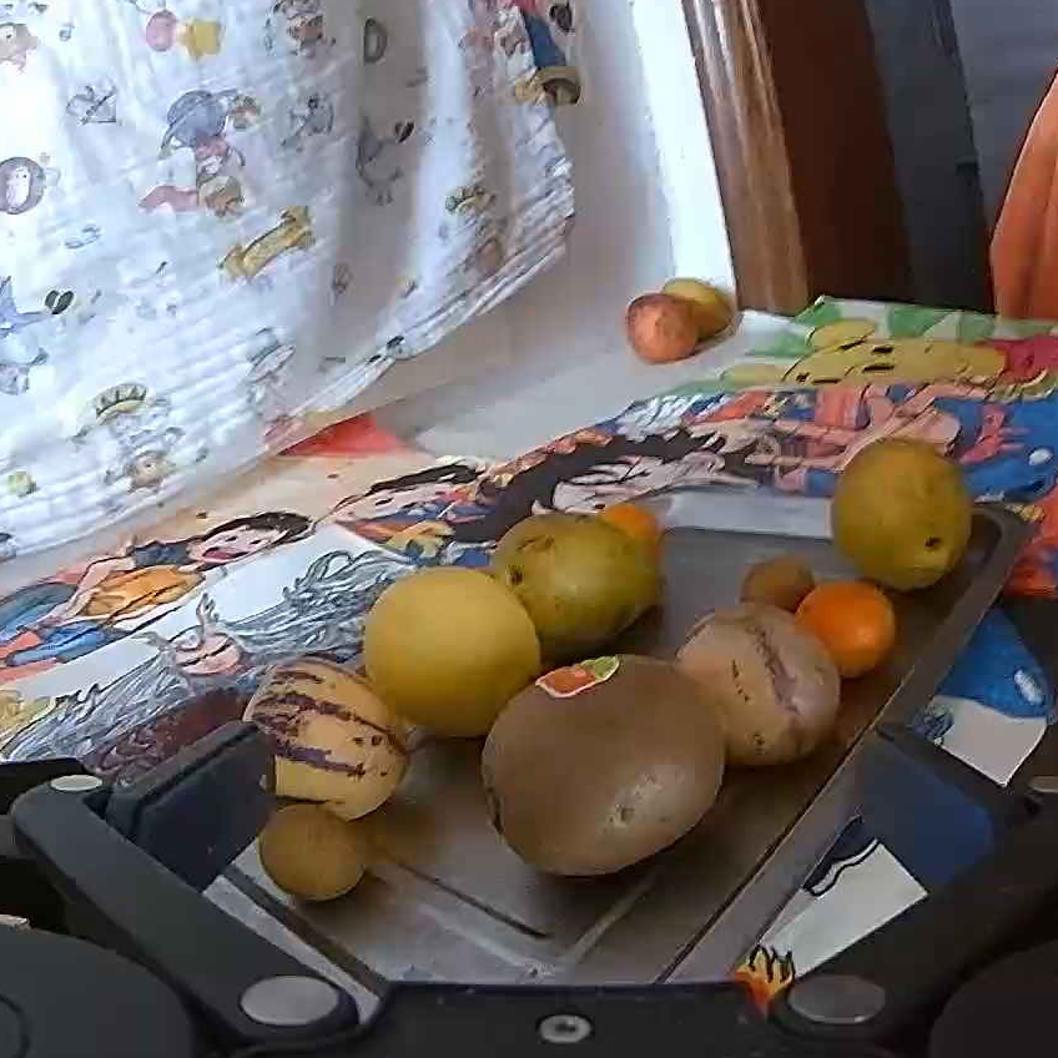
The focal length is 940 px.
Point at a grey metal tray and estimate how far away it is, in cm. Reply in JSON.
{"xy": [447, 905], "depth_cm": 22.9}
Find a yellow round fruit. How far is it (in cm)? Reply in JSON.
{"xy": [337, 736], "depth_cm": 24.9}
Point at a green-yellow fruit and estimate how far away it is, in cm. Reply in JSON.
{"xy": [898, 499], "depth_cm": 30.7}
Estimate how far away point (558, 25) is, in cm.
74.9
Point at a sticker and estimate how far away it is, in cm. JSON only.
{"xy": [572, 680], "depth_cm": 23.0}
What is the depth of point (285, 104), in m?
0.55
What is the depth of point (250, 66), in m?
0.53
